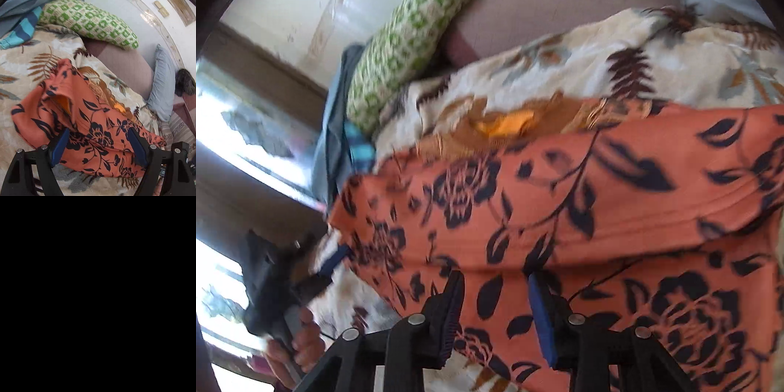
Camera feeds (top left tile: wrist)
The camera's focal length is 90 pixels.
the depth at the mauve mattress at <125, 66>? [meters]
Approximately 0.504 m
Give me the depth of the grey-blue pillow at <163, 83>. [meters]
Approximately 0.508 m
I'm checking: point <146, 80> further than 1 m from the camera?
No
